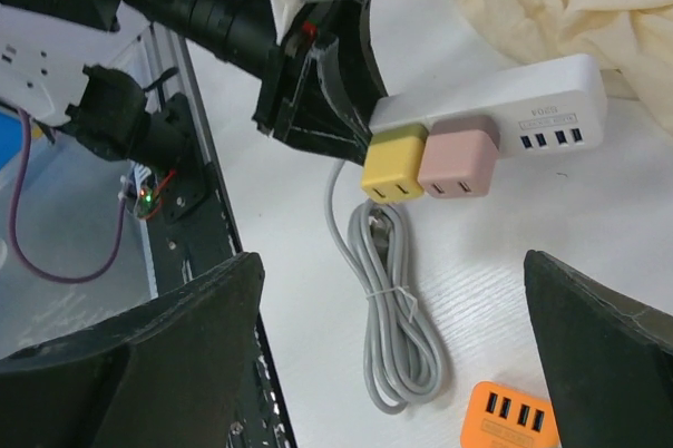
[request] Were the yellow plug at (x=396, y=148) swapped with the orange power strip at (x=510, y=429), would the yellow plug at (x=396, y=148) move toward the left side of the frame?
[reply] no
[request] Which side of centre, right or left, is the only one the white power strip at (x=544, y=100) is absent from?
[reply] left
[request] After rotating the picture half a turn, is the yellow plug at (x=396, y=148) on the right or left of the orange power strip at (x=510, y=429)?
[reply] right
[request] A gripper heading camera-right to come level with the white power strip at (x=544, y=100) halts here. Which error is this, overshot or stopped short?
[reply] stopped short
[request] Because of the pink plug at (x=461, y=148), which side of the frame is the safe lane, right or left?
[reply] left
